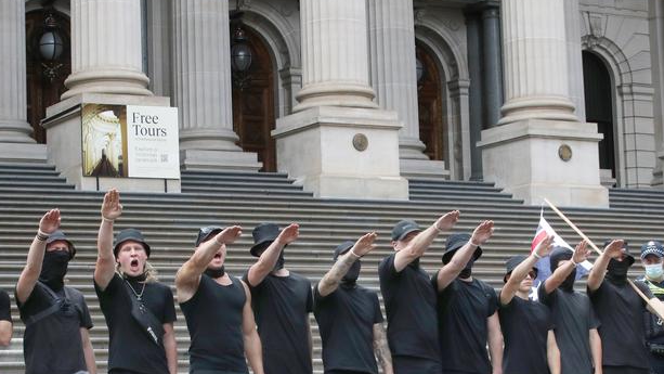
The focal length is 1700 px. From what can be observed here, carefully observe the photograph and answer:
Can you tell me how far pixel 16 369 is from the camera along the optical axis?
15.0 m

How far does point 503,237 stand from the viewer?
2393 centimetres

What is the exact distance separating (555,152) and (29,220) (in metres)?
10.4

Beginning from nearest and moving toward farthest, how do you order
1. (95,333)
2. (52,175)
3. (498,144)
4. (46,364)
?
(46,364) < (95,333) < (52,175) < (498,144)

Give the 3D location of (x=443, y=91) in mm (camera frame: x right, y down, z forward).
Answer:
(2371, -2026, 36035)

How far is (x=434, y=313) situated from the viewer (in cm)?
1184

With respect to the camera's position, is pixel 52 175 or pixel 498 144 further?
pixel 498 144

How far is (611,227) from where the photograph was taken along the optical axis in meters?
26.1

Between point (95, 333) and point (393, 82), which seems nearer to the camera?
point (95, 333)

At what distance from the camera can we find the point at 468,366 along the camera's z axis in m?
11.9

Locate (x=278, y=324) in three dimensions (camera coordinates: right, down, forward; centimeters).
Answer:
(-35, 91, 1124)

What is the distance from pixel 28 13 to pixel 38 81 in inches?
50.8

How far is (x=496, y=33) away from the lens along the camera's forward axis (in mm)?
35693

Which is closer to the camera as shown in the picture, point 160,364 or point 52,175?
point 160,364

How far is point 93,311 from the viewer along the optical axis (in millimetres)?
17260

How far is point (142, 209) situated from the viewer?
71.7 feet

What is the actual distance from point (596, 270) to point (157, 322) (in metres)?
3.88

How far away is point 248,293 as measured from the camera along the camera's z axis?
11.0 meters

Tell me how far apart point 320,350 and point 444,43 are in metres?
19.6

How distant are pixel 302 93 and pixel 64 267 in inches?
604

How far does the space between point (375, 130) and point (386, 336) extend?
14073mm

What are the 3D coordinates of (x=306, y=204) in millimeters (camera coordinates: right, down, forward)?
(-362, 241, 23624)

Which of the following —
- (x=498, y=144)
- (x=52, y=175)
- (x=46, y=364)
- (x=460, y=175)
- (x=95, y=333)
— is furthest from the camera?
(x=460, y=175)
